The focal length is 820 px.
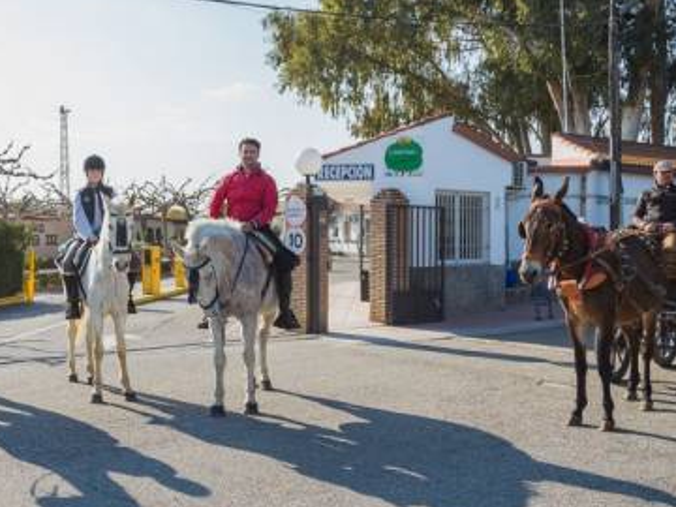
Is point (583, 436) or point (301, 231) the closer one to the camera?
point (583, 436)

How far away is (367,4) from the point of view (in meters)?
28.0

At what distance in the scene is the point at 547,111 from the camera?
31.4m

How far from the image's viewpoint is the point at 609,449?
7126 mm

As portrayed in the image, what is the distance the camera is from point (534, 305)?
19269mm

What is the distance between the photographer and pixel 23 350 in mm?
12383

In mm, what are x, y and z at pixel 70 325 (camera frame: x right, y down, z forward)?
(-3314, 903, 9894)

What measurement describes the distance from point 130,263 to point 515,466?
14.2 ft

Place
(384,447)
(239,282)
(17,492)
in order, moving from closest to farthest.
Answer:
1. (17,492)
2. (384,447)
3. (239,282)

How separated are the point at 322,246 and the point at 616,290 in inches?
286

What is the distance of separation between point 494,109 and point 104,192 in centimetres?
2361

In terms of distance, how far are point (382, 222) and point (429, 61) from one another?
16.6 metres

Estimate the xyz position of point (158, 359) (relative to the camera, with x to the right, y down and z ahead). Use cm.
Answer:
(-257, 152, 1160)

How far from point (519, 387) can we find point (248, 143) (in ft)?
13.7

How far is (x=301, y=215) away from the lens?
47.2 feet

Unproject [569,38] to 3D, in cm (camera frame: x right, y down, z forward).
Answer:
(677, -641, 2550)

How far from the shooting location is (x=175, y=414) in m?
8.04

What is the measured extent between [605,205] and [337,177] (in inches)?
292

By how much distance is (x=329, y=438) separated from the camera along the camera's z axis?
734 cm

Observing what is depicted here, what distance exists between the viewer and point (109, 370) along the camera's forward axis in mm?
10362

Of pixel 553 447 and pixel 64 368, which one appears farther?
pixel 64 368

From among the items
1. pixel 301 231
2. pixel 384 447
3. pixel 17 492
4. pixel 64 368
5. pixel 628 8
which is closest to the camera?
pixel 17 492
